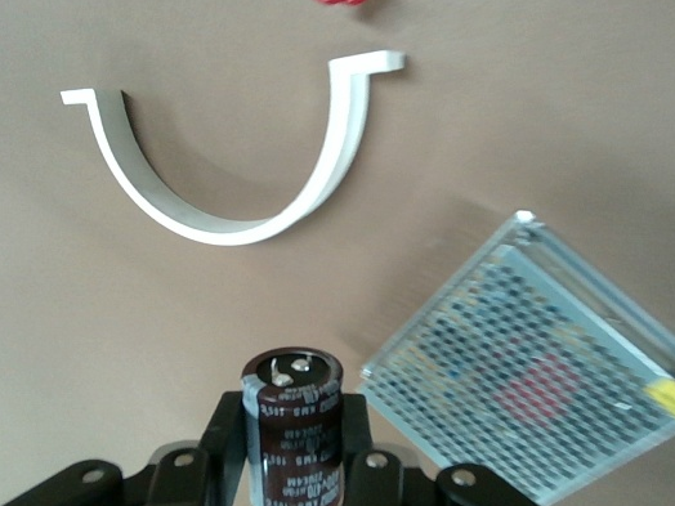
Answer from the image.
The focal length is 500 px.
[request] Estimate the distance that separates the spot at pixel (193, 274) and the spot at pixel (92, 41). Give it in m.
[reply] 0.153 meters
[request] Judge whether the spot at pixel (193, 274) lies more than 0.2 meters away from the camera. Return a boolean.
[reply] true
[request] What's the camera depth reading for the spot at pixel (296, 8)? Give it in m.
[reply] 0.240 meters
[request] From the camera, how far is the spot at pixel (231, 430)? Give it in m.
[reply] 0.136 meters
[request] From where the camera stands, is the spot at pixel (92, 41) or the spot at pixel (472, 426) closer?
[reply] the spot at pixel (472, 426)
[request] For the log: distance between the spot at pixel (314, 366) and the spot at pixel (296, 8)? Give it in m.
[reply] 0.175 meters
